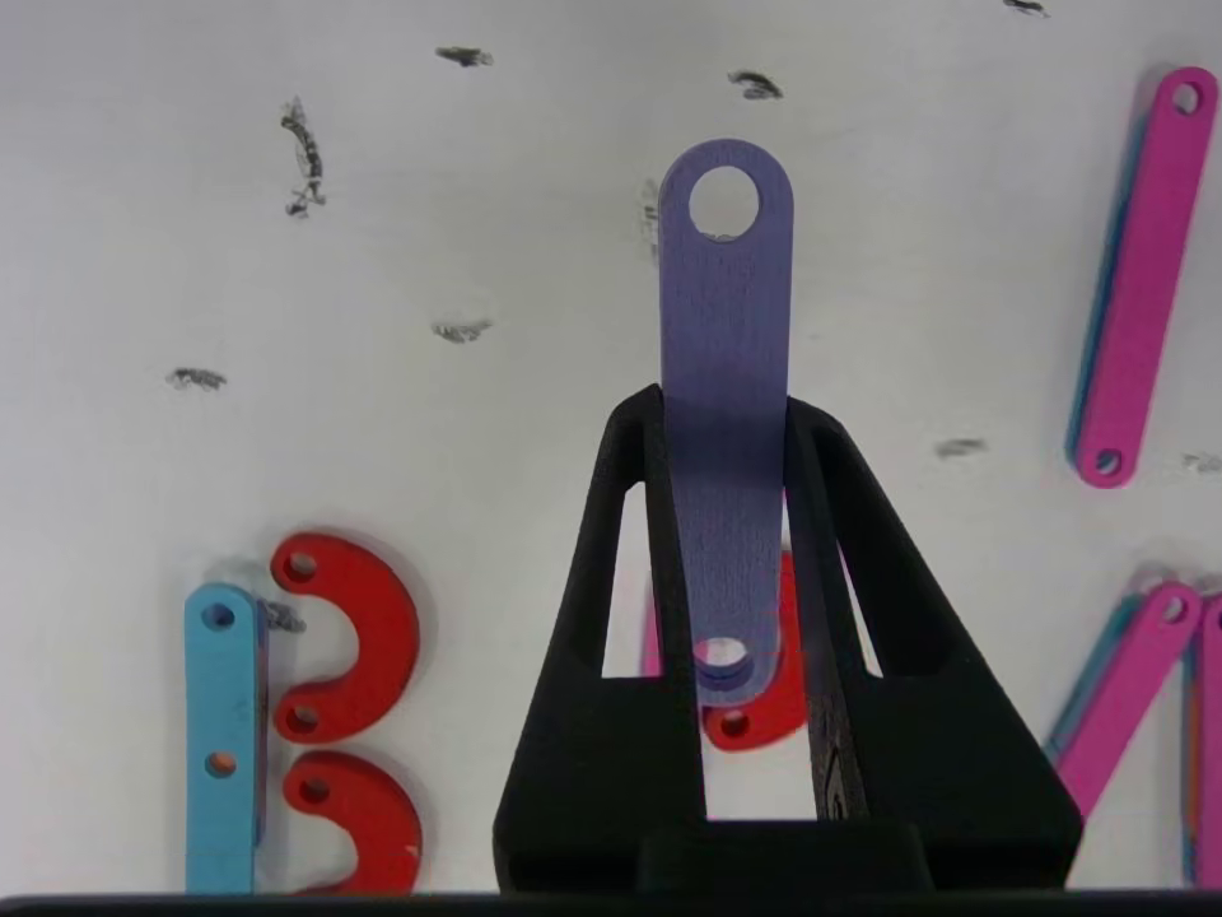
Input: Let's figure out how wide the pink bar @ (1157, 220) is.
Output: 0.022 meters
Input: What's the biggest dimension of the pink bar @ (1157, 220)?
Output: 0.131 meters
